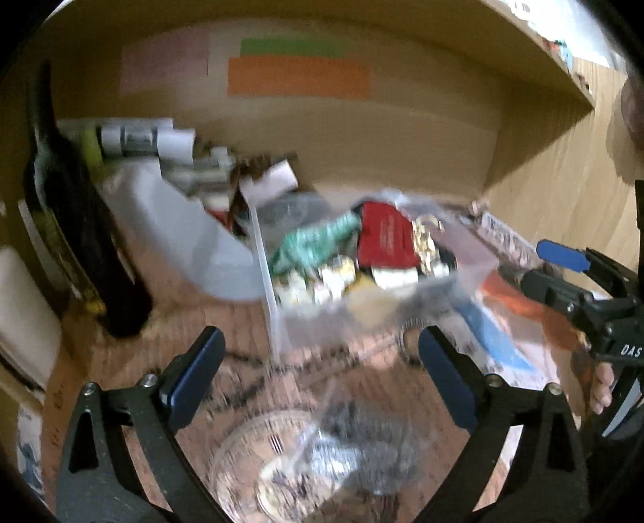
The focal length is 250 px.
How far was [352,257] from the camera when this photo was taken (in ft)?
0.801

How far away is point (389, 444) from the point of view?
0.430 feet

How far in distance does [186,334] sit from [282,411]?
120 mm

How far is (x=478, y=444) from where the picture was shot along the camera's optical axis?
1.56 inches

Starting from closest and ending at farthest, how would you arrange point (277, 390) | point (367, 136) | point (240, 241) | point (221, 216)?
point (277, 390), point (221, 216), point (240, 241), point (367, 136)

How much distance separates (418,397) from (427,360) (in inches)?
4.54

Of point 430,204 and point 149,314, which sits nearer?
point 149,314

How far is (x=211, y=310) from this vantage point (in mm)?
237

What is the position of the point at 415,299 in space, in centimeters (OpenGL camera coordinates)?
(8.5, -3.6, -21.0)

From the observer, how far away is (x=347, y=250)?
246mm

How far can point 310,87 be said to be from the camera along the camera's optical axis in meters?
0.290

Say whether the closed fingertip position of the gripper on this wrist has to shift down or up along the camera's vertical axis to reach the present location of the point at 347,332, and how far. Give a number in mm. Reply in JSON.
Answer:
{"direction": "down", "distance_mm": 30}

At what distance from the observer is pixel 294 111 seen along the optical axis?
31.0 cm

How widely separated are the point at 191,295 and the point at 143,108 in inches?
11.47

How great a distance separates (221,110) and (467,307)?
42.3cm

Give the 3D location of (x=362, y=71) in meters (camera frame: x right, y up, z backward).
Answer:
(0.061, 0.281, -0.283)

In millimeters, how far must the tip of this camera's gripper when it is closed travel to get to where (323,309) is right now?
36

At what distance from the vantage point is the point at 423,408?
0.551ft

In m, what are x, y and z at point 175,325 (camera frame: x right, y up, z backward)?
(-0.150, -0.066, -0.215)

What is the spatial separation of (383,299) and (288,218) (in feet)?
0.570

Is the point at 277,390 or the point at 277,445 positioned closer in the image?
the point at 277,445

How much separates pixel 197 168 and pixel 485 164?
53.8 centimetres

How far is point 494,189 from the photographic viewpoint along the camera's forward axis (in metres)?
0.426

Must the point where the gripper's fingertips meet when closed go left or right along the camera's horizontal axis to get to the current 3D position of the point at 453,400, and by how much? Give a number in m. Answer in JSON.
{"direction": "right", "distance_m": 0.047}

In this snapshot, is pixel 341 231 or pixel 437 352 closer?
pixel 437 352

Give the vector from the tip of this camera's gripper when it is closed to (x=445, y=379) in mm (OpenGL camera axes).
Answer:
(47, -11, 53)

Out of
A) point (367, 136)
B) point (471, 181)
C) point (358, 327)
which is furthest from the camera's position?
point (471, 181)
